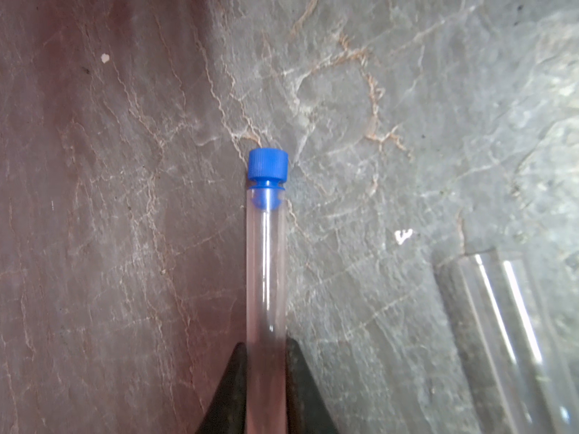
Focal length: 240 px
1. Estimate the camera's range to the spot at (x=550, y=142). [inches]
~3.0 in
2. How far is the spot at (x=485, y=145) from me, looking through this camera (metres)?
~0.082 m
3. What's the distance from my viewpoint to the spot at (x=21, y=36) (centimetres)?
~16.8 cm
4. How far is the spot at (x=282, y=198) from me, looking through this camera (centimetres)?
~9.8 cm
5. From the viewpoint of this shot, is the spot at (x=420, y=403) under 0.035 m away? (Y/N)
N
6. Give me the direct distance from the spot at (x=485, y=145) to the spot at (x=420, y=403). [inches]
~3.2 in
